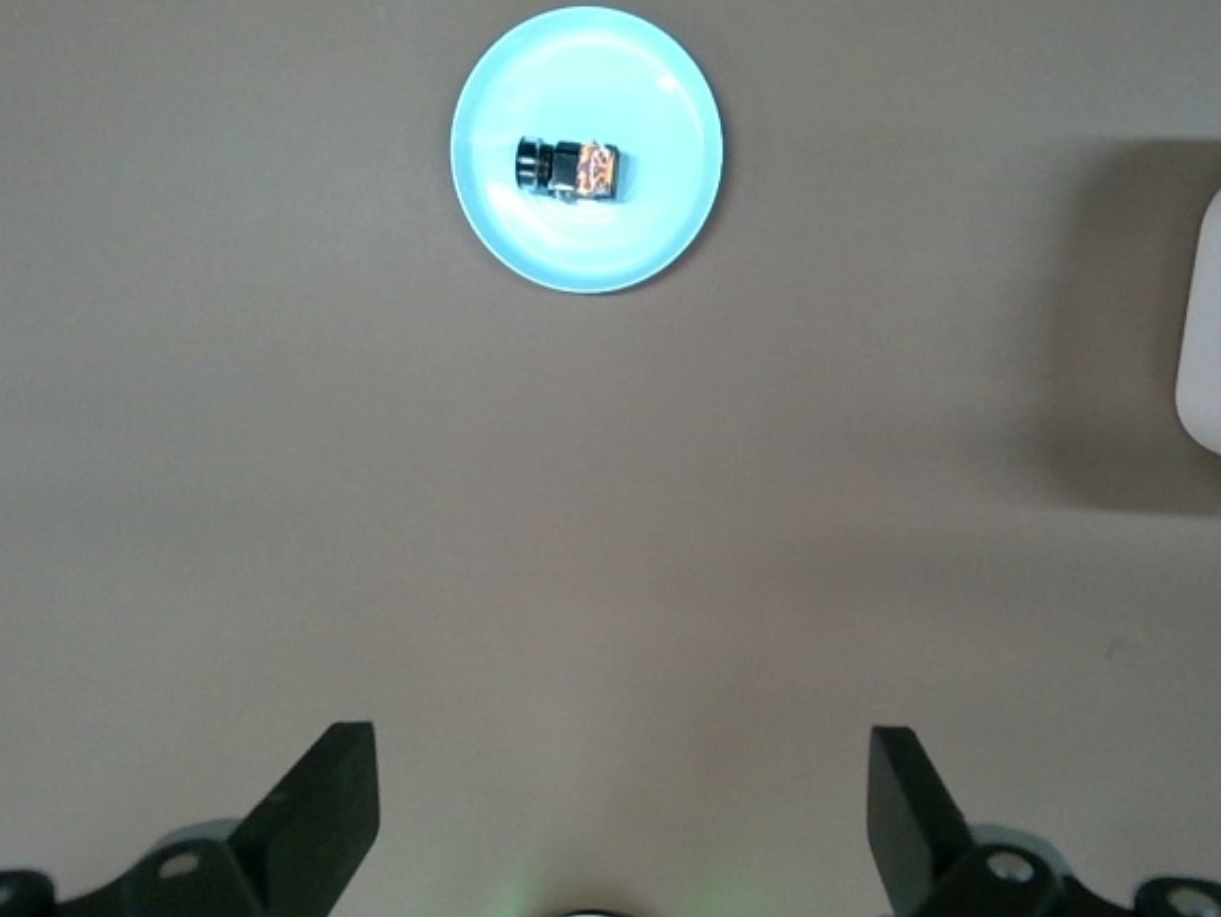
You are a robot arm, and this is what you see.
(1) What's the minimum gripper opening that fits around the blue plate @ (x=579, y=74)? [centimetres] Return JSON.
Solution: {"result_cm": 18.4}
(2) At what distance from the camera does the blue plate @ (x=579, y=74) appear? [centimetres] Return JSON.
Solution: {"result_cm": 56.5}
